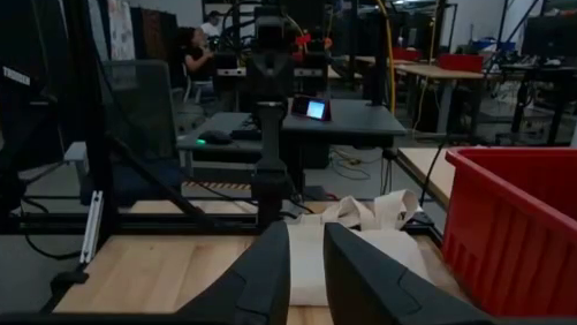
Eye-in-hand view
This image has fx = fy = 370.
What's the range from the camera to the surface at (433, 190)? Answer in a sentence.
The depth at the surface at (433, 190) is 1076 mm.
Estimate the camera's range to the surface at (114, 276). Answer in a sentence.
The surface at (114, 276) sits 682 mm from the camera.
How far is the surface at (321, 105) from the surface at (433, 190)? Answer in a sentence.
distance from the surface at (321, 105) to the surface at (433, 190) is roughly 462 mm
